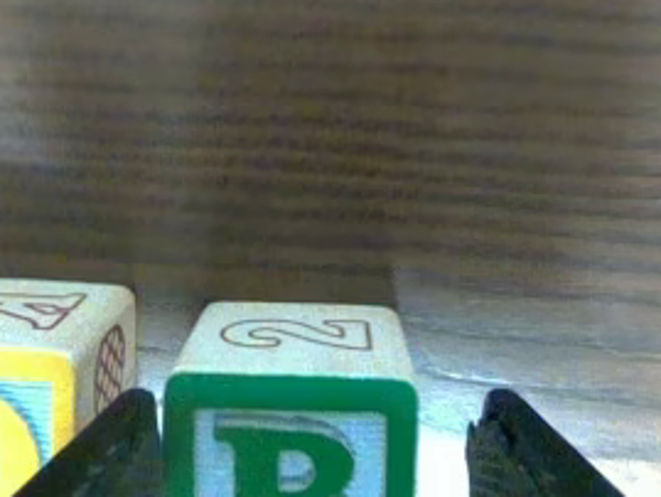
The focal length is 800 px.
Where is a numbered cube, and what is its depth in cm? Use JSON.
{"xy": [288, 387], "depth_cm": 9.3}
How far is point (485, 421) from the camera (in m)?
0.088
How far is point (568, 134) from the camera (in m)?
0.119
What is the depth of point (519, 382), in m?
0.123
